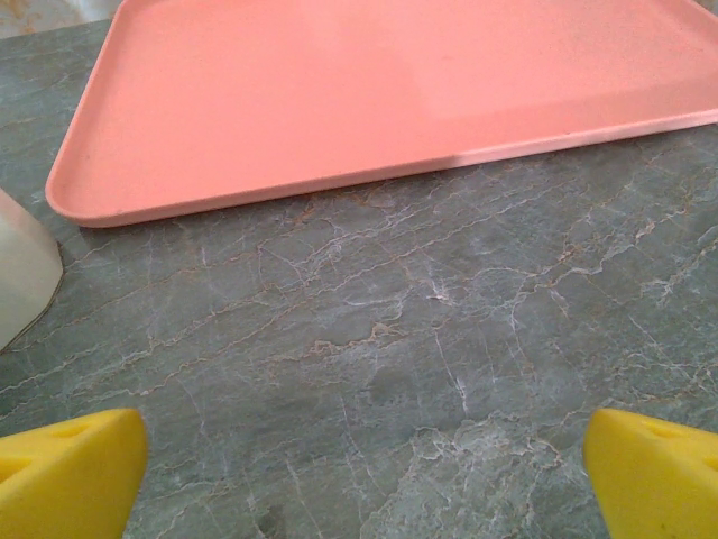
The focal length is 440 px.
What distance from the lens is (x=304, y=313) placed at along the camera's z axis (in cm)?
17.4

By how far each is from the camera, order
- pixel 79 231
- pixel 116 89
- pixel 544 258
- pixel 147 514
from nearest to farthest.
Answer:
1. pixel 147 514
2. pixel 544 258
3. pixel 79 231
4. pixel 116 89

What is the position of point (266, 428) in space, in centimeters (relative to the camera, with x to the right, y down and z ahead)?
(-3.3, 5.5, 14.8)

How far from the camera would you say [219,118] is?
255 millimetres

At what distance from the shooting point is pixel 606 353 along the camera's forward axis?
154 millimetres

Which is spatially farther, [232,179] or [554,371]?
[232,179]

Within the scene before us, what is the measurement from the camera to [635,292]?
0.549 feet

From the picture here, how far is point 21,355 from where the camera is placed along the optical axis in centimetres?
17.5

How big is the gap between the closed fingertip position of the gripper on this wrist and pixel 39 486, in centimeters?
5.6

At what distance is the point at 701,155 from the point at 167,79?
0.31 meters

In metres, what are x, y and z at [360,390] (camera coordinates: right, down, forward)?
(-0.001, 0.044, 0.154)

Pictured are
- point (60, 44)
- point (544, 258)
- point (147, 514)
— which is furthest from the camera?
point (60, 44)

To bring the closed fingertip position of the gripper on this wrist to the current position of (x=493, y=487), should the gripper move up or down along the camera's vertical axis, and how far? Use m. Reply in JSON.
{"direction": "down", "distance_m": 0.032}

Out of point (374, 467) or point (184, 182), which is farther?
point (184, 182)

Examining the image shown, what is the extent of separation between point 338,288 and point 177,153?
13.0 cm

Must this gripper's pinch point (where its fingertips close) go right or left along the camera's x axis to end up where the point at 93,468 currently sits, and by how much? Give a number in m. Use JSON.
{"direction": "left", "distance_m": 0.048}

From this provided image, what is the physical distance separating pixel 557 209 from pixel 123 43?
1.057 feet

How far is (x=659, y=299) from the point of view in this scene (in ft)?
0.54

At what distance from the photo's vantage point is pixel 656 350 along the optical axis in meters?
0.15

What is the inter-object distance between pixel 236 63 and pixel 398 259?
19.6 cm

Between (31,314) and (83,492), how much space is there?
14.3 centimetres

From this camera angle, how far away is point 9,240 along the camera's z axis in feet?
0.56

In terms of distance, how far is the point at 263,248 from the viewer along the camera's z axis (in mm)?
198

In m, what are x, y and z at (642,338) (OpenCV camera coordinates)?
(0.100, 0.026, 0.156)

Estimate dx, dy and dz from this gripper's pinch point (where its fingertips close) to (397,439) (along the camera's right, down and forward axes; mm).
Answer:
(11, 22, 50)

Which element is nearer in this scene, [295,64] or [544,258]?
[544,258]

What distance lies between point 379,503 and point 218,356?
0.256 feet
